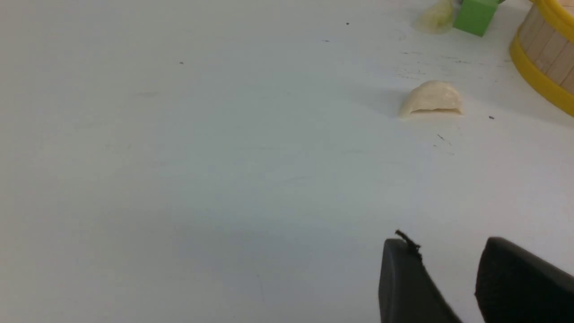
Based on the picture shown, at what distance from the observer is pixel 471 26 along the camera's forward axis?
451mm

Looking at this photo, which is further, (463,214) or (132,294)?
(463,214)

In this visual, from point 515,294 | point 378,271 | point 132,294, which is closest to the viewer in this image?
point 515,294

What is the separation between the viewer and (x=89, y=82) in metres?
0.31

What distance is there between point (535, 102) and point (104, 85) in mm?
375

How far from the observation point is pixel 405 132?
321mm

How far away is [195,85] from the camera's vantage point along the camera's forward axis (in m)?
0.33

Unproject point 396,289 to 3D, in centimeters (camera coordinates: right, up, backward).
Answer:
(2.3, -2.6, -8.6)

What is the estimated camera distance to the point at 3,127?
0.890 feet

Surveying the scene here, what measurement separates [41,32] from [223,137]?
7.94 inches

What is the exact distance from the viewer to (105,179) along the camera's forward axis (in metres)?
0.25

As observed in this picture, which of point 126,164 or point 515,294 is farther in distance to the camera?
point 126,164

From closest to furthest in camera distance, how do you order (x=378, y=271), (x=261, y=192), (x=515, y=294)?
(x=515, y=294)
(x=378, y=271)
(x=261, y=192)

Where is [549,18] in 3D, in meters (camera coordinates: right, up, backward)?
(0.238, 0.136, -0.372)

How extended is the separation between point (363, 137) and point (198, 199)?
0.14 meters

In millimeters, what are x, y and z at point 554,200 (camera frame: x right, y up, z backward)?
(189, -24, -290)

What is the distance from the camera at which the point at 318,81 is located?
1.162 feet

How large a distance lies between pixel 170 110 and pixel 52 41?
5.28 inches

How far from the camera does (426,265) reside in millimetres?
239

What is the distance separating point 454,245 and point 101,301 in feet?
0.66

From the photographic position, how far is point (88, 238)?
0.22 metres

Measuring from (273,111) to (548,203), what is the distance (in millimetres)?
209

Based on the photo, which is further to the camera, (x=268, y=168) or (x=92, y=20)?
(x=92, y=20)
